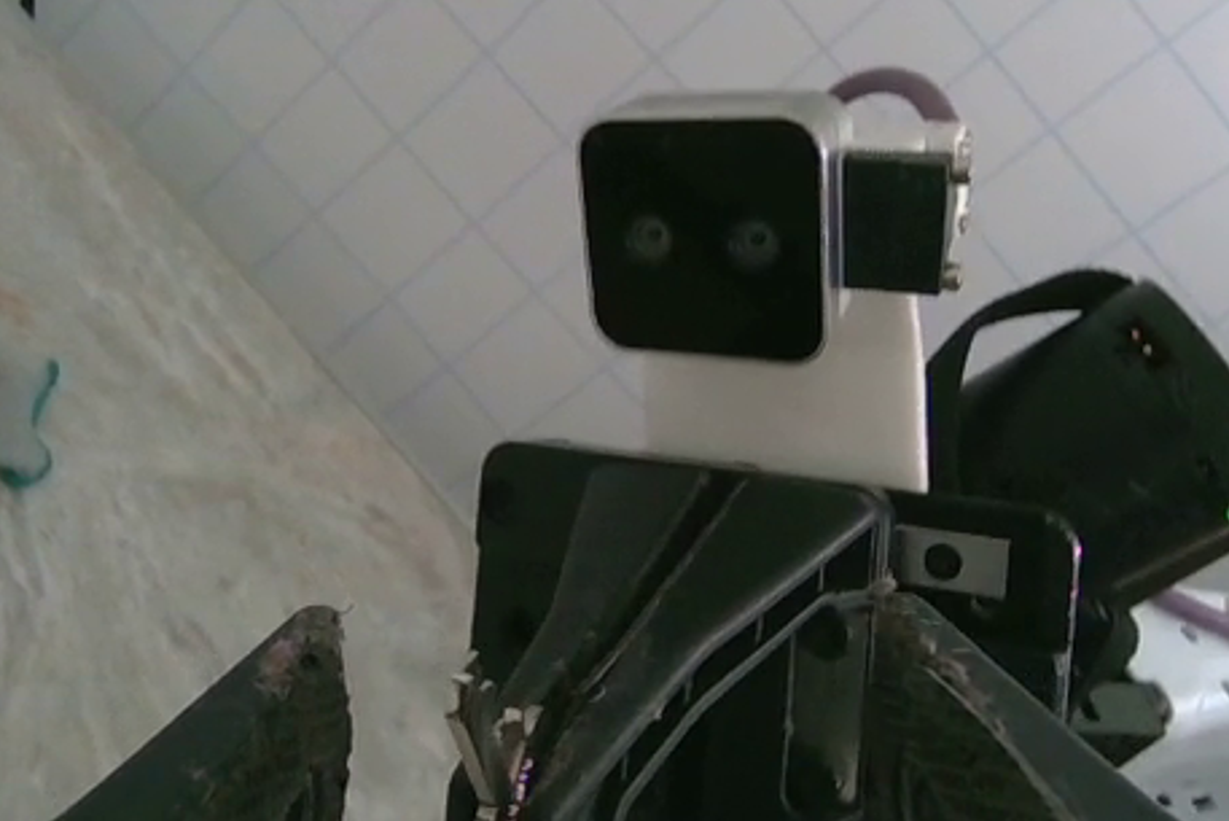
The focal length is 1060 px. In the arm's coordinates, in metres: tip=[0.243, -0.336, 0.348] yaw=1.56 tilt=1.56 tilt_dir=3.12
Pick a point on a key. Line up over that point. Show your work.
Key: pixel (477, 768)
Where the gripper would land: (446, 766)
Error right in the image: about 0.005 m
Error up in the image: about 0.003 m
Image right, in the arm's axes = (cos(yaw), sin(yaw)) = (cos(1.56), sin(1.56)) = (0.011, 1.000)
Image up, in the arm's axes = (-sin(yaw), cos(yaw)) = (-1.000, 0.011)
Move = error right * image right + error up * image up = 0.005 * (0.011, 1.000) + 0.003 * (-1.000, 0.011) = (-0.003, 0.005) m
New position = tip + move = (0.243, -0.336) + (-0.003, 0.005) = (0.240, -0.331) m
Distance to move = sqrt((-0.003)^2 + 0.005^2) = 0.006 m
Lined up before the move (within 0.02 m)? 0.006 < 0.02, so yes
